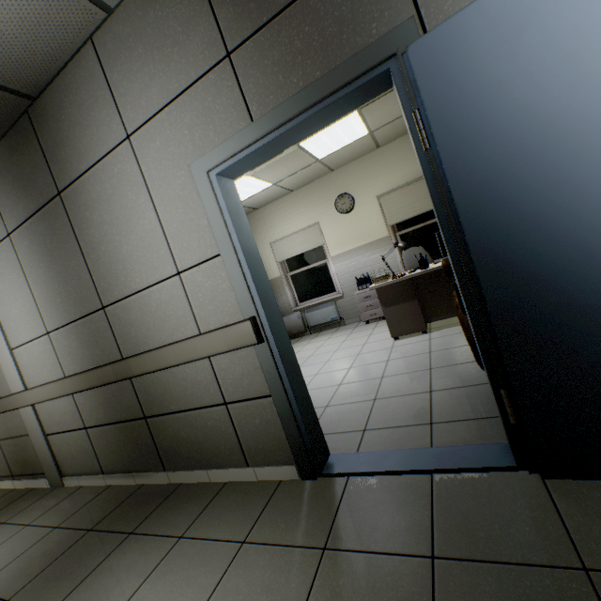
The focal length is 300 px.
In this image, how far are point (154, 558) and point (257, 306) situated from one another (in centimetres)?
161

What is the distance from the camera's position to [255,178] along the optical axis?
17.8ft

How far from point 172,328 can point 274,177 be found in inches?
166

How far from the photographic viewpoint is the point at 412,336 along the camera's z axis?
4328 millimetres

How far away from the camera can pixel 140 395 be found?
256cm

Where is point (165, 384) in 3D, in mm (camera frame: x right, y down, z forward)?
(-1081, 674, 2410)

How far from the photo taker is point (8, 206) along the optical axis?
279 centimetres

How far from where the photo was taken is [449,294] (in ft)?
13.3

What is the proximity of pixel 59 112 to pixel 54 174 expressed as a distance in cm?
47

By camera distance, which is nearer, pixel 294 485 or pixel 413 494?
pixel 413 494

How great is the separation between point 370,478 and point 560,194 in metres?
1.72

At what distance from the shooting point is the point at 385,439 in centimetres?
214

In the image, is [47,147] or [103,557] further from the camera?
[47,147]

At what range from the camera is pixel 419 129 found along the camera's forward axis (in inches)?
54.2

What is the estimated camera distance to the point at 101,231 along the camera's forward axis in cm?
237

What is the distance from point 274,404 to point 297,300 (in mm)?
5546

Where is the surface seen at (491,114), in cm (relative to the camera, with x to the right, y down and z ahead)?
(76, -74, 120)

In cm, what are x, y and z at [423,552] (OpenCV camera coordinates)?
(52, 107, 128)

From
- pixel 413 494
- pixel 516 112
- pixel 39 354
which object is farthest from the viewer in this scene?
pixel 39 354

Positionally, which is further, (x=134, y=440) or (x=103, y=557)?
(x=134, y=440)

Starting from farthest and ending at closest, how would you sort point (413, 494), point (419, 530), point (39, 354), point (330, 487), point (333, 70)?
point (39, 354), point (330, 487), point (413, 494), point (333, 70), point (419, 530)

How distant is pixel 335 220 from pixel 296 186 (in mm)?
1133

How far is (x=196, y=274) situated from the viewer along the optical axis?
2.08 metres
